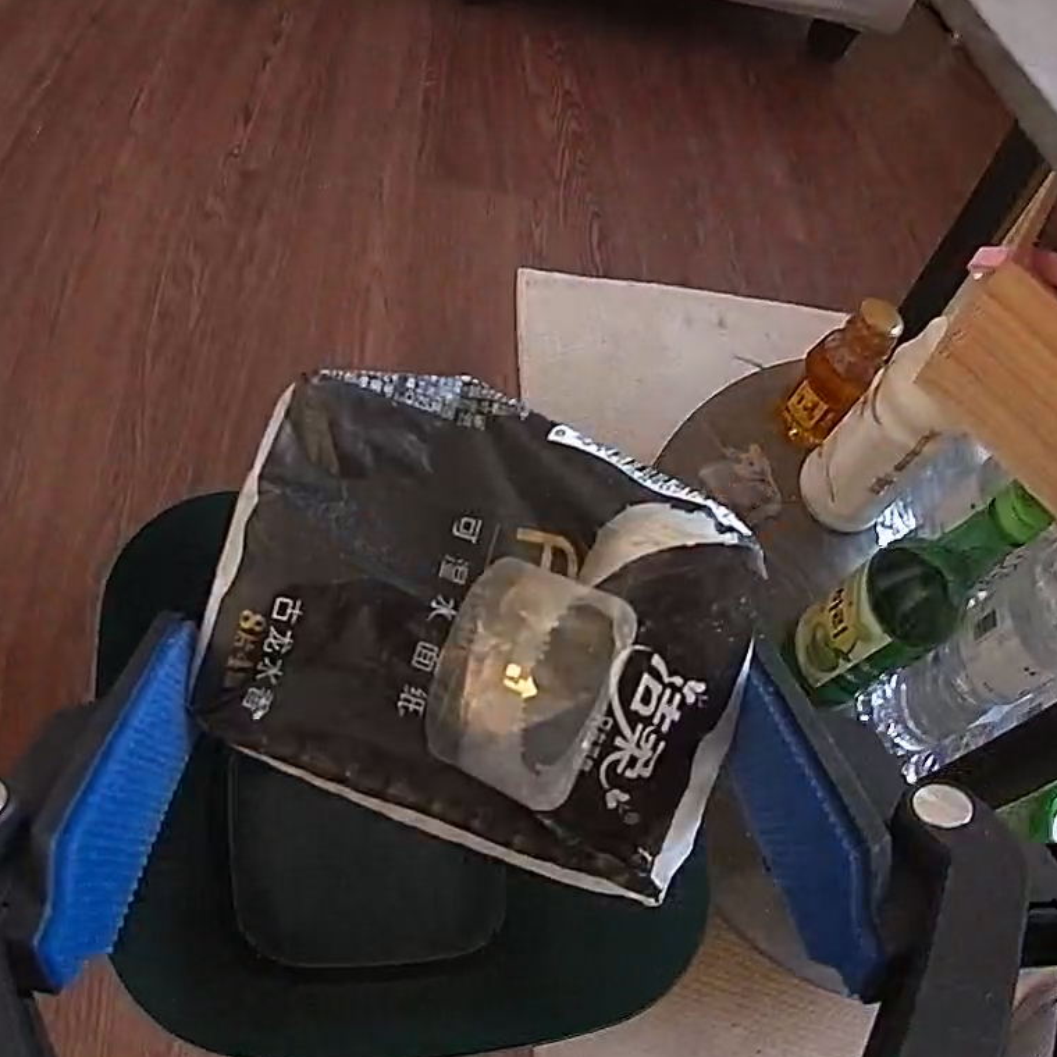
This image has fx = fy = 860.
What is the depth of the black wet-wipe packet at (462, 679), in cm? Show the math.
True size ≈ 5.7 cm
Edges: (408, 822), (559, 424)
Size in the image = √((559 - 408)² + (822 - 424)²) = 426 px
Depth = focal length × true size / size in the image = 860 × 5.7 / 426 = 11.5 cm
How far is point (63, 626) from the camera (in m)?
0.565
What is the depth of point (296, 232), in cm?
81.6
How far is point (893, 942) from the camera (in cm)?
5.7
